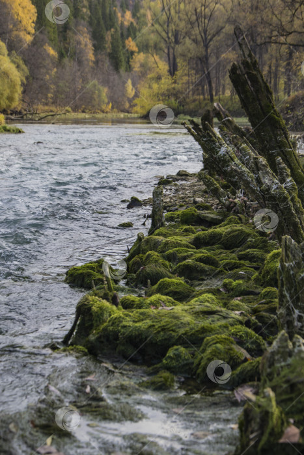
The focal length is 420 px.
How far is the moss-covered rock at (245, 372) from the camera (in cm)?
314.5
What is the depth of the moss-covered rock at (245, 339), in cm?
354.7
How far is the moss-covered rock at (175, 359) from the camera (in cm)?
344.3
